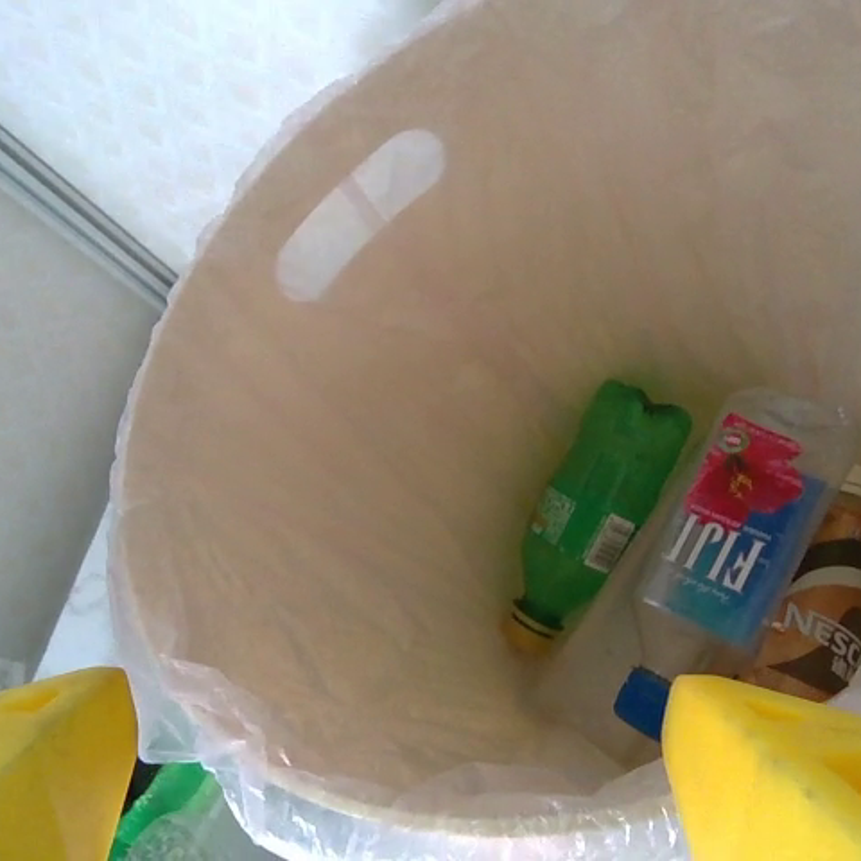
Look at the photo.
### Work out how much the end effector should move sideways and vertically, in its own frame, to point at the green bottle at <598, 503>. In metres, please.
Right 0.104 metres, down 0.118 metres

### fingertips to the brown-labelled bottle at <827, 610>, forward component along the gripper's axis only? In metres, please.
0.186 metres

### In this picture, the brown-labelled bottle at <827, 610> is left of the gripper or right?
Right

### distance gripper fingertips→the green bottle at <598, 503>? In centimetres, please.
30.3 centimetres

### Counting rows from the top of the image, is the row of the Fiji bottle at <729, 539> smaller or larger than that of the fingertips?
Smaller

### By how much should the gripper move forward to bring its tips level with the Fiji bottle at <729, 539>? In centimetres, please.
18.3 centimetres

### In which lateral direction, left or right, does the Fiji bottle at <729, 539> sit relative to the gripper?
Right

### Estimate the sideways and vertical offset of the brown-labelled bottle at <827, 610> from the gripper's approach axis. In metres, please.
Right 0.191 metres, down 0.131 metres

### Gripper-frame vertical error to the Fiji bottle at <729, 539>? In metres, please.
Down 0.091 metres

